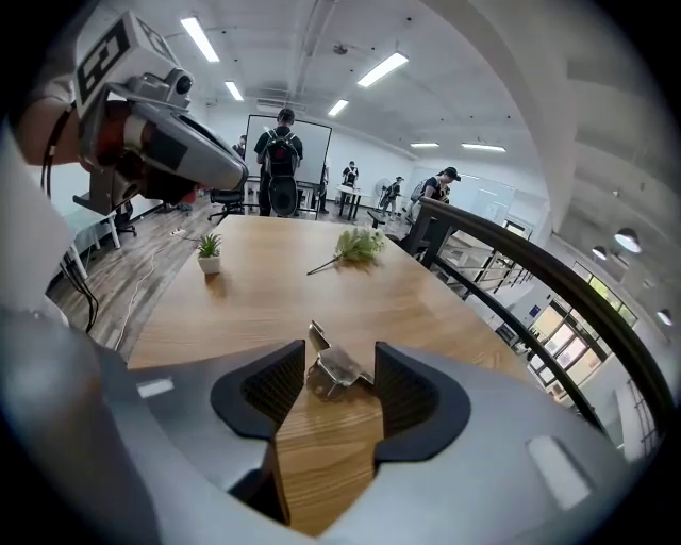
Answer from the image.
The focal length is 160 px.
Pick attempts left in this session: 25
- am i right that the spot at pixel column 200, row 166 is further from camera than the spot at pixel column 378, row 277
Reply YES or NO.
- NO
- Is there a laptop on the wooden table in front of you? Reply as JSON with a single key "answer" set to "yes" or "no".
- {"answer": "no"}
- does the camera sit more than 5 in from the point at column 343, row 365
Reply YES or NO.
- YES
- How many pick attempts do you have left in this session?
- I have 25 pick attempts left.
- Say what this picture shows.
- It shows a gripper's view of a wooden table holding a shiny metallic object and some greenery, in a bright room with several people in the background.
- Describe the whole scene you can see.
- Your gripper's jaws are open over a wooden table, with a shiny metallic object between them and a small potted plant and a leafy green sprig farther back. Another gripper-like device with a black-and-white marker is at the upper left, and a dark railing runs along the right. Behind the table, several people stand in a bright room with ceiling lights and a large screen or board.
